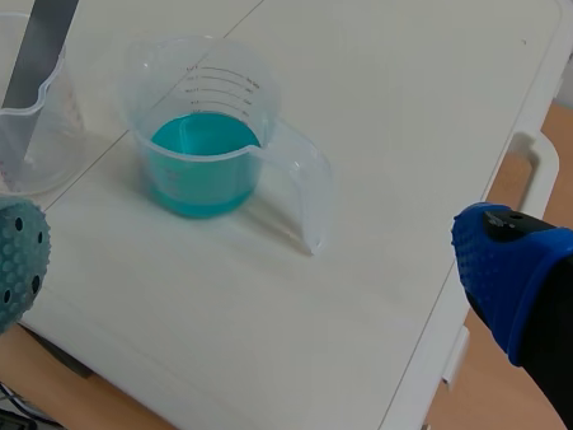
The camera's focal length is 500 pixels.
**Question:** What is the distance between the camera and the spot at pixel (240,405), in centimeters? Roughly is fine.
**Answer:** around 29 centimeters

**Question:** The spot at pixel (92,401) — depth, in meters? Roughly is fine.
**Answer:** around 0.49 meters

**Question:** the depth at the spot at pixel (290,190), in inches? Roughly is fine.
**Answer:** around 14 inches

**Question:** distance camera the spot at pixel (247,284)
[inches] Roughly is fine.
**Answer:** around 13 inches

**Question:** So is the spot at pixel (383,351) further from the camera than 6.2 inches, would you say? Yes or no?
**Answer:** yes

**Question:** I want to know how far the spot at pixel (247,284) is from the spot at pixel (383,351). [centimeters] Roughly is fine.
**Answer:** around 10 centimeters

